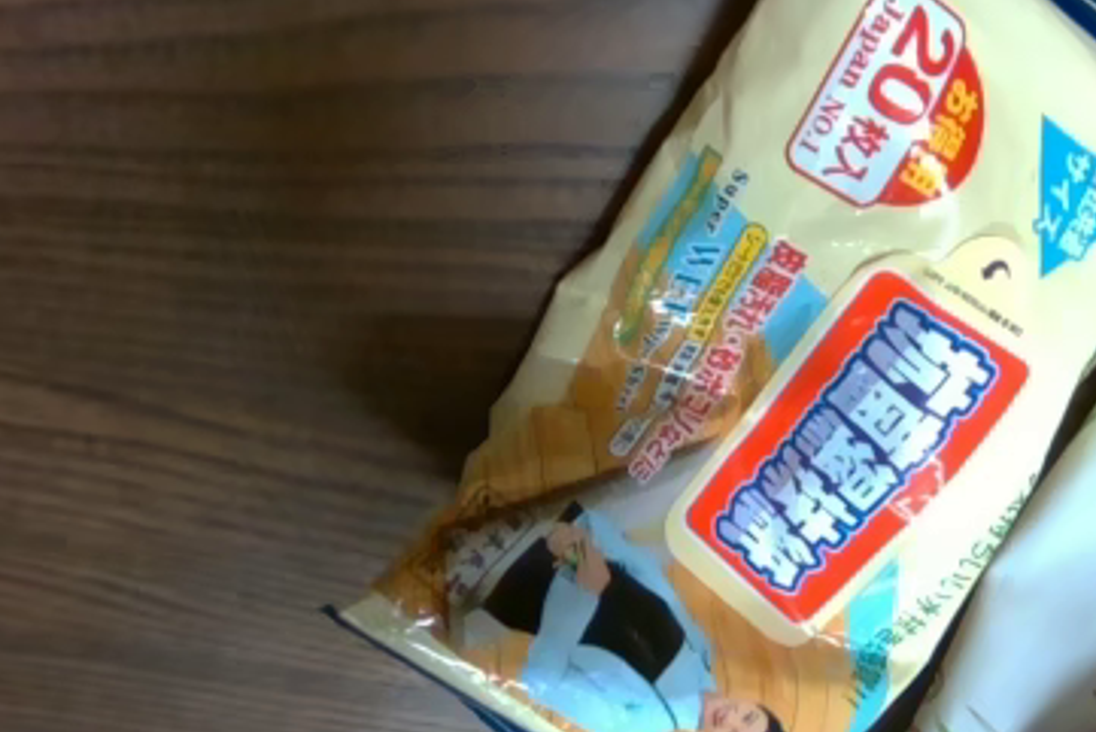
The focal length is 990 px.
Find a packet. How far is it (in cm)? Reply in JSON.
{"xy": [951, 162], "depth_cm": 19.1}
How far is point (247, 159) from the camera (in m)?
0.222
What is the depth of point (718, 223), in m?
0.205
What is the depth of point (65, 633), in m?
0.268
